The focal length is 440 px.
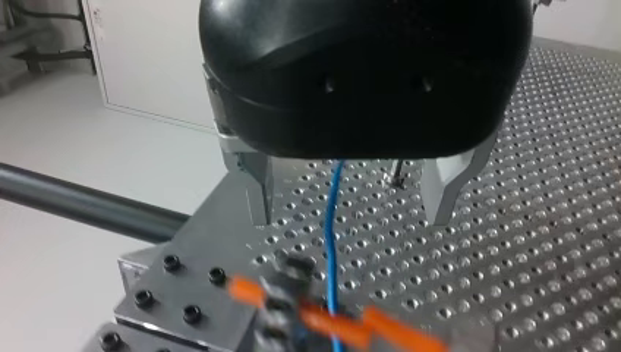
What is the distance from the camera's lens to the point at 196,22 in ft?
4.667

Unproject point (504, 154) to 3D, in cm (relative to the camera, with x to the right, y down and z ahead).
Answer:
(18.4, -3.4, 43.5)

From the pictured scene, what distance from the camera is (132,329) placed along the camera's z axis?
241mm

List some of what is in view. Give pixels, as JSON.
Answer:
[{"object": "cable", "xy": [331, 220]}]

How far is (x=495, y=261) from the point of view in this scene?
0.315 m

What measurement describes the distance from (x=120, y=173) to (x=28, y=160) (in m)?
0.303

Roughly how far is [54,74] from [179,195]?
101.2 centimetres

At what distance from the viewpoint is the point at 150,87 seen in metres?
1.626

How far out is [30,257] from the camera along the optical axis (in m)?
1.170

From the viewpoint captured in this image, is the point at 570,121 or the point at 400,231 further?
the point at 570,121

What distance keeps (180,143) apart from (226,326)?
1.447 metres

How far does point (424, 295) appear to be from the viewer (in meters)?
0.284

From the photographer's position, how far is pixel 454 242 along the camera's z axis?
32.6 cm

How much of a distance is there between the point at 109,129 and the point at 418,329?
1616 mm

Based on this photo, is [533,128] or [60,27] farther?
[60,27]

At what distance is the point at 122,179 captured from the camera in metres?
1.421

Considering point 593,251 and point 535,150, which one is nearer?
point 593,251

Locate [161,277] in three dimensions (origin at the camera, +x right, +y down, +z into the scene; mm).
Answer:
(-93, 53, 271)
